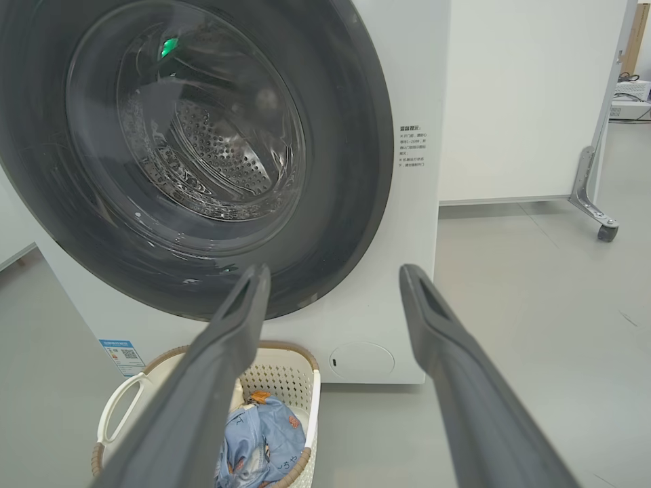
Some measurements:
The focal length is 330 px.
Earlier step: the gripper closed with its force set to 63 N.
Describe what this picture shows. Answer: A gripper's two grey fingers reach toward a white front-loading washing machine with a large dark round door, with a basket holding blue patterned fabric on the floor below.
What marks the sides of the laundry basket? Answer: The basket's sides are dotted with rows of small holes.
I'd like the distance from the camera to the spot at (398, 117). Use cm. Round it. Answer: 36cm.
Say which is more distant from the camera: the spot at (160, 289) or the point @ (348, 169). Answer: The spot at (160, 289).
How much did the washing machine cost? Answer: The photo can't tell us what the washing machine cost.
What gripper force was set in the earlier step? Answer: 63 N
